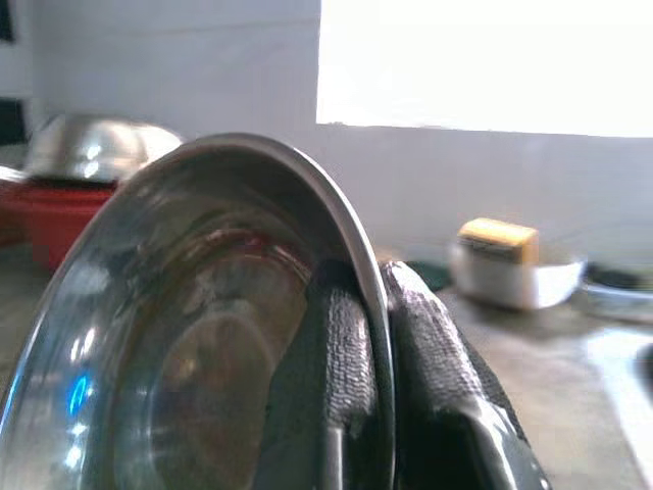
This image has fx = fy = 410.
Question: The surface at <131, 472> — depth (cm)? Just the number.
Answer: 14.9

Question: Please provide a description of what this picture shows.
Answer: A gripper with dark, textured fingers holds a shiny metal bowl by its rim above a countertop, with a red container, another metal vessel, and a white container with a yellow item on it in the background, near a bright window-like area.

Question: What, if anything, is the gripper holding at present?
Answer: The gripper is holding a shiny metal bowl by its rim.

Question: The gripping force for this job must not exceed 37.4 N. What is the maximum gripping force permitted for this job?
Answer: 37.4 N

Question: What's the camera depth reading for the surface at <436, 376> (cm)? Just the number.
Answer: 6.1

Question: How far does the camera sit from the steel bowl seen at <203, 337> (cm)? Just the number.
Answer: 15.8

